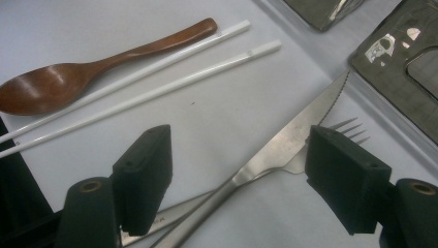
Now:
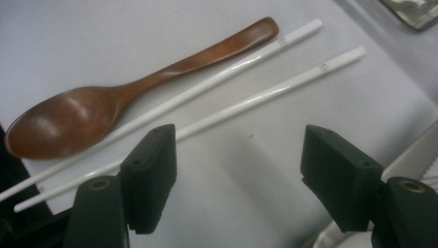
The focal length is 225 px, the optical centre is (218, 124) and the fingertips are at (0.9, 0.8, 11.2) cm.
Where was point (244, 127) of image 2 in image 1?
[187, 96]
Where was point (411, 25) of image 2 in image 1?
[317, 27]
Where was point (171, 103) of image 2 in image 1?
[131, 78]
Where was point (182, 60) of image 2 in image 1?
[141, 46]
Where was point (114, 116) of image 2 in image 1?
[83, 85]
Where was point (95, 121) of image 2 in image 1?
[68, 90]
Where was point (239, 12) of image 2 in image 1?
[188, 15]
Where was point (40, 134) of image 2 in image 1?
[21, 96]
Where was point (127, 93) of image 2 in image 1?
[96, 67]
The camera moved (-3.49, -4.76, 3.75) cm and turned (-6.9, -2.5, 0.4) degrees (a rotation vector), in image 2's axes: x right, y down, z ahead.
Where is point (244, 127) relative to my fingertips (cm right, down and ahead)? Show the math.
Match in image 1: (187, 96)
Lens distortion: small
Without the rotation = (187, 96) rotated by (6.9, 2.5, -0.4) degrees = (196, 68)
Disparity in y = 68 - 127 = -59 px
Pixels from centre = 68 - 124 = -56 px
Depth = (focal length · move down - pixels from centre · move ahead) / disparity = (225 · (-4.76) - (-56) · 3.75) / (-59) = (-1071 - (-210)) / (-59) = -861 / (-59) = 14.6 cm
Right of the camera = (x - centre x) · depth / focal length = (244 - 218) · 14.6 / 225 = 1.7 cm
Down from the camera = (y - centre y) · depth / focal length = (127 - 124) · 14.6 / 225 = 0.2 cm
Offset = (right, down, depth) - fingertips = (1.7, 0.2, 14.6) - (0.9, 0.8, 11.2) = (0.8, -0.6, 3.4) cm
Would closing now pinch that exact spot? no
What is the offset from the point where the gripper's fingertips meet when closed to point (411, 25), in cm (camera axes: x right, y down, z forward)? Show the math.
Match in image 1: (317, 27)
Lens distortion: small
Without the rotation = (317, 27) rotated by (6.9, 2.5, -0.4) degrees = (335, -10)
Disparity in x = 335 - 411 = -76 px
Pixels from centre = 335 - 218 = 117 px
Depth = (focal length · move right - pixels from centre · move ahead) / disparity = (225 · (-3.49) - 117 · 3.75) / (-76) = (-785.25 - 438.75) / (-76) = -1224 / (-76) = 16.1 cm
Right of the camera ≈ 14.0 cm
Down from the camera ≈ -7.2 cm
Offset = (right, down, depth) - fingertips = (14.0, -7.2, 16.1) - (0.9, 0.8, 11.2) = (13.1, -8.0, 4.9) cm
Would closing now pinch that exact spot? no
